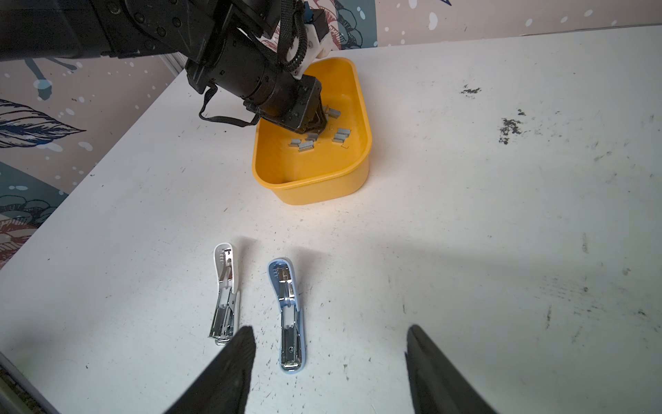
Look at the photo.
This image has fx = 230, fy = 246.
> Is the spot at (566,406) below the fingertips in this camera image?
Yes.
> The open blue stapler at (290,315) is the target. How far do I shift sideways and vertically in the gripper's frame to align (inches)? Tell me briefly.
Go 1.6 inches to the left and 5.1 inches down.
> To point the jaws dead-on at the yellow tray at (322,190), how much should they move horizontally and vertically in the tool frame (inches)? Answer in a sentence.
The gripper should go 0.2 inches to the left and 1.4 inches down.
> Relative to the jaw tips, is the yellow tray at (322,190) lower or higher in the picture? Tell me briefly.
The yellow tray at (322,190) is higher in the picture.
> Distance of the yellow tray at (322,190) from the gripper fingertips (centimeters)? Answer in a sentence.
From the fingertips, the distance to the yellow tray at (322,190) comes to 21.9 centimeters.
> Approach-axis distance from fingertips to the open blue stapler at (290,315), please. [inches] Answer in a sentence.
The open blue stapler at (290,315) lies ahead of the gripper tips, along the gripper axis, by 4.5 inches.
